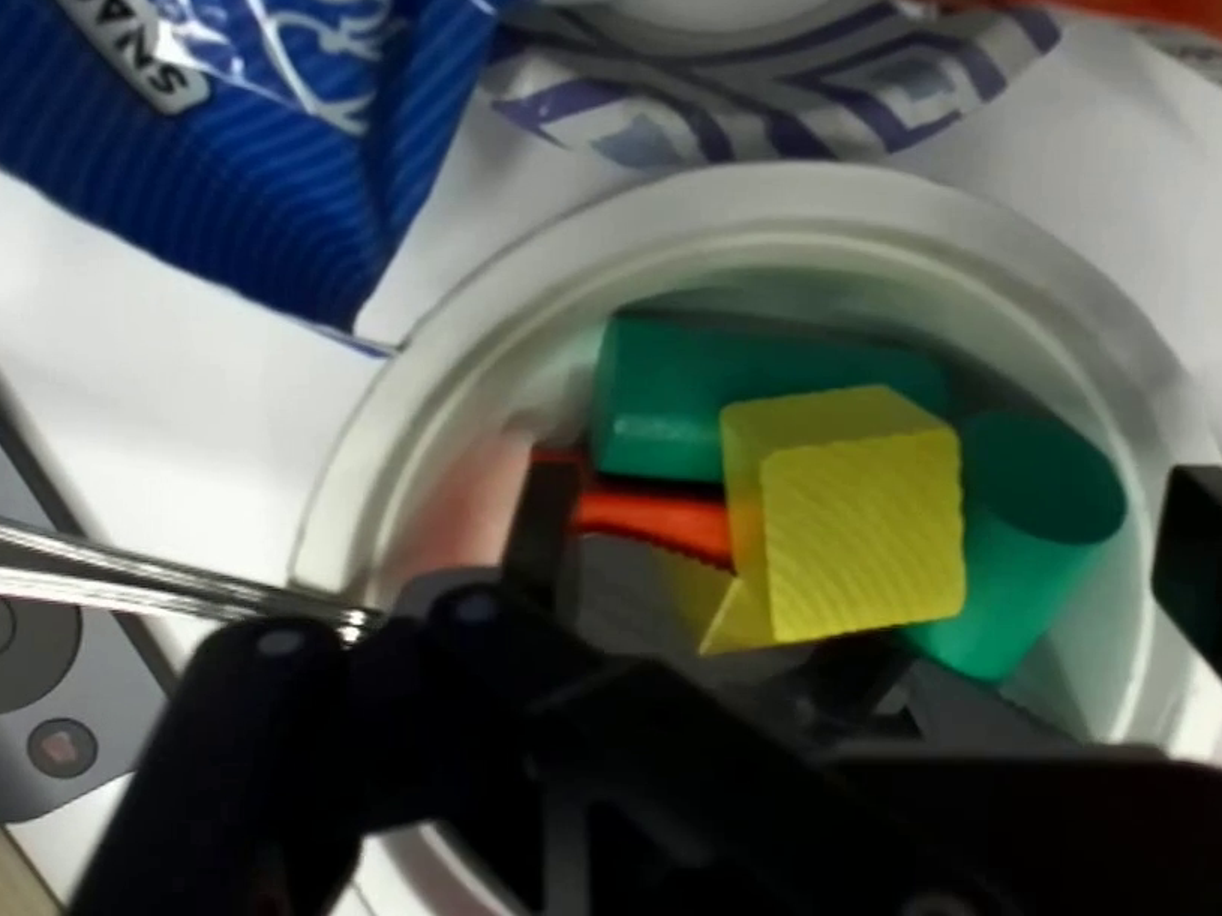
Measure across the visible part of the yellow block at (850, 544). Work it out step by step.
Physical size ~ 3.9 cm
Opposite edges: (834, 391), (859, 630)
Apparent size = sqrt((859 - 834)**2 + (630 - 391)**2) = 240 px
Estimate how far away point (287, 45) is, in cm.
13.9
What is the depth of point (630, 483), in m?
0.20
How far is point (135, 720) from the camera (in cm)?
22.0
